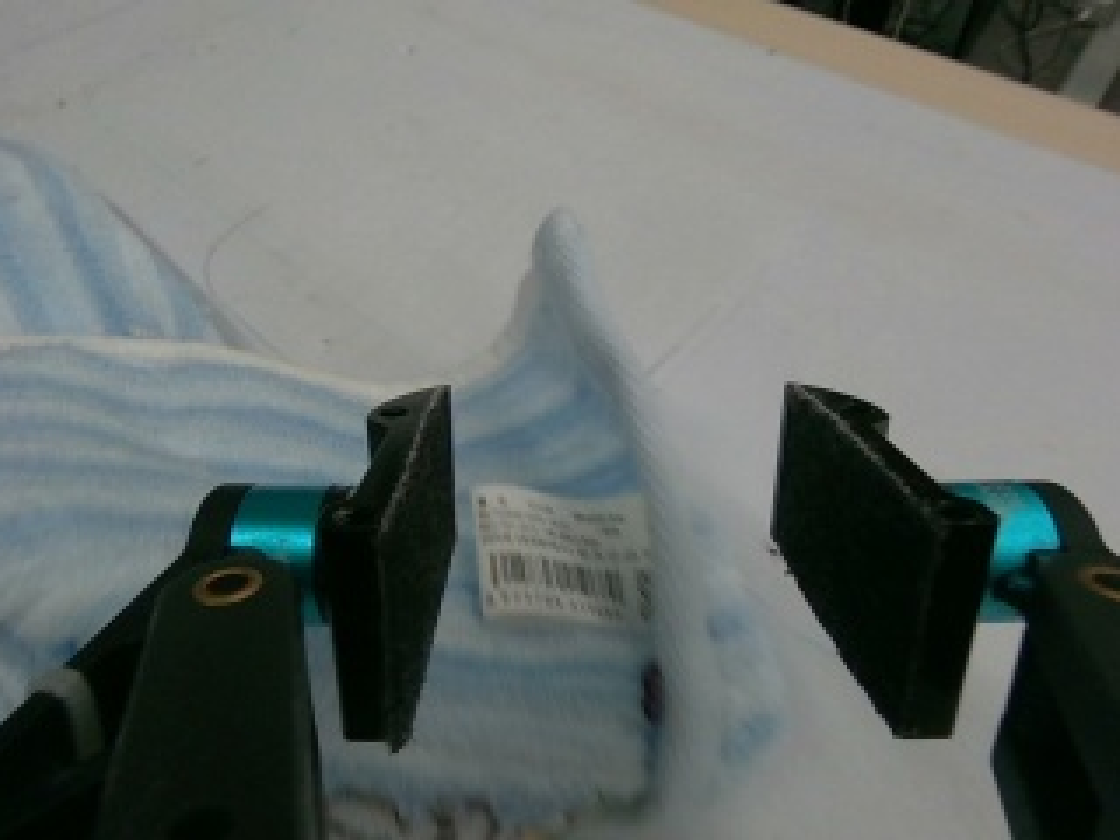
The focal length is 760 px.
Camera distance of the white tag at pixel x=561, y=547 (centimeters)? 16.2 cm.
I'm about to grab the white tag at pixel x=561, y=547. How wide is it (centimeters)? 3.6 cm.
